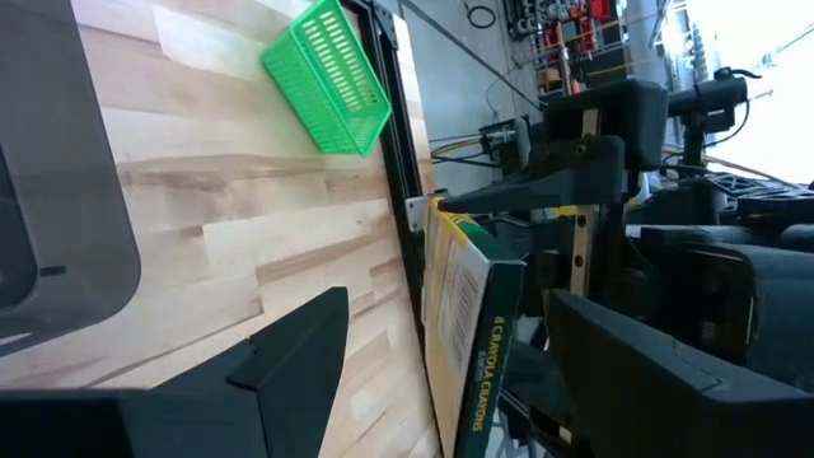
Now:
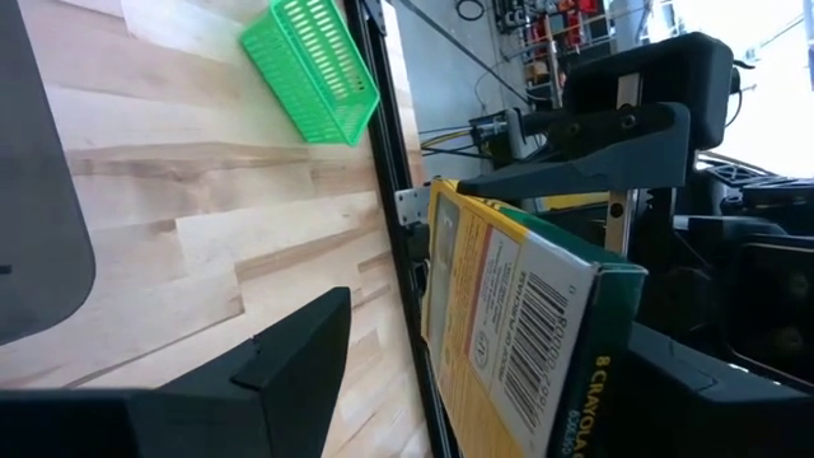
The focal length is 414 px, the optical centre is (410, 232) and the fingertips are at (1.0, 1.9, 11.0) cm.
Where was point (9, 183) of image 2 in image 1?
[68, 194]
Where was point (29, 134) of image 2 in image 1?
[86, 151]
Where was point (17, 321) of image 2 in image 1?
[74, 314]
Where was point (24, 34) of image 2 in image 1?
[83, 61]
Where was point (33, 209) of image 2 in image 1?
[88, 216]
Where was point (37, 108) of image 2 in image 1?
[93, 127]
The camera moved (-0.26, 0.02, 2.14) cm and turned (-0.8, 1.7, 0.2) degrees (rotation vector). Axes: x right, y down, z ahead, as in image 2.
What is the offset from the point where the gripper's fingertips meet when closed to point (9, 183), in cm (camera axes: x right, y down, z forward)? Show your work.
Match in image 1: (68, 194)
Lens distortion: small
Without the rotation = (68, 194) rotated by (0.8, -1.7, -0.2) degrees = (46, 188)
Shift in x = 46 - 9 = 37 px
Pixels from centre = 46 - 410 = -364 px
Depth = (focal length * move right - pixels from centre * move ahead) / shift = (414 * (-0.26) - (-364) * 2.14) / 37 = (-107.64 - (-778.96)) / 37 = 671.32 / 37 = 18.1 cm
Right of the camera: about -17.8 cm
Down from the camera: about -2.2 cm
Offset = (right, down, depth) - fingertips = (-17.8, -2.2, 18.1) - (1.0, 1.9, 11.0) = (-18.8, -4.1, 7.1) cm
Between the fingers? no
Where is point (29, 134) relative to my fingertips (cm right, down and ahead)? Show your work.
Match in image 1: (86, 151)
Lens distortion: small
Without the rotation = (86, 151) rotated by (0.8, -1.7, -0.2) degrees = (64, 144)
Shift in x = 64 - 29 = 35 px
Pixels from centre = 64 - 410 = -346 px
Depth = (focal length * move right - pixels from centre * move ahead) / shift = (414 * (-0.26) - (-346) * 2.14) / 35 = (-107.64 - (-740.44)) / 35 = 632.8 / 35 = 18.1 cm
Right of the camera: about -16.9 cm
Down from the camera: about -4.4 cm
Offset = (right, down, depth) - fingertips = (-16.9, -4.4, 18.1) - (1.0, 1.9, 11.0) = (-17.9, -6.3, 7.1) cm
Between the fingers? no
